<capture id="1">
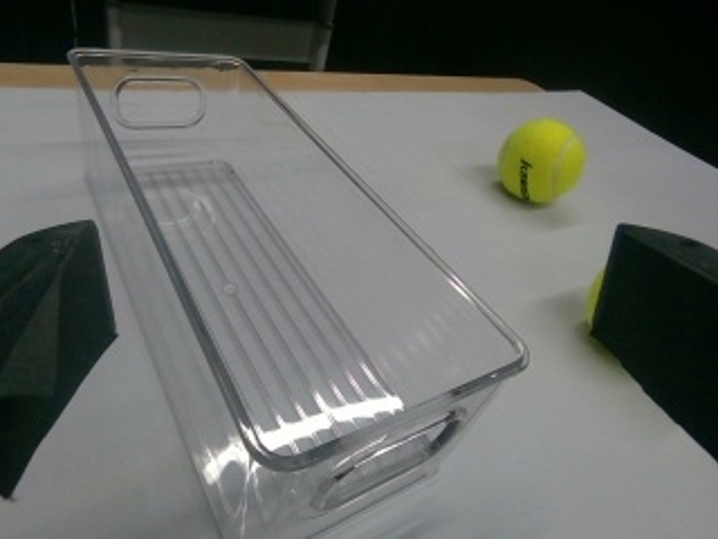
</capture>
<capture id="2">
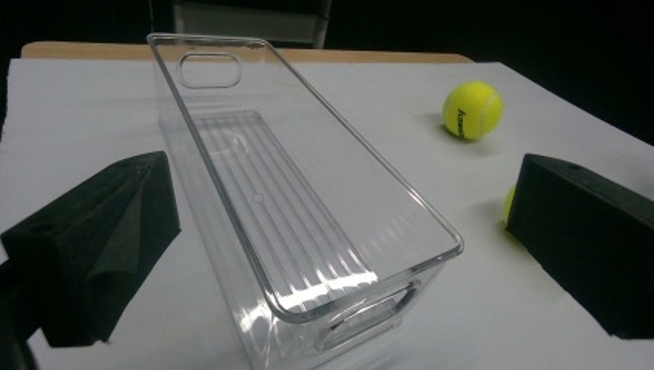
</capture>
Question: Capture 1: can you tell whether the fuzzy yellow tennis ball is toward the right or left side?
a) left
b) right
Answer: b)

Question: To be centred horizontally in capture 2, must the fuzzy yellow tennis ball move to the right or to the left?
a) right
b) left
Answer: b)

